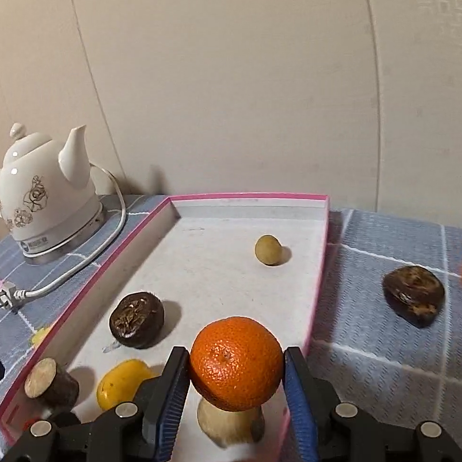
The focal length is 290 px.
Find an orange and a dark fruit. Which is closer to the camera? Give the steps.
Orange: at (237, 359), depth ≈ 10.2 cm
Dark fruit: at (136, 320), depth ≈ 19.8 cm
Compare the depths: 10.2 < 19.8
Closer: orange
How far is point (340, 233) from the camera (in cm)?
26.7
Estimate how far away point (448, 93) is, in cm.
17.3
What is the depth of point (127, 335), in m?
0.20
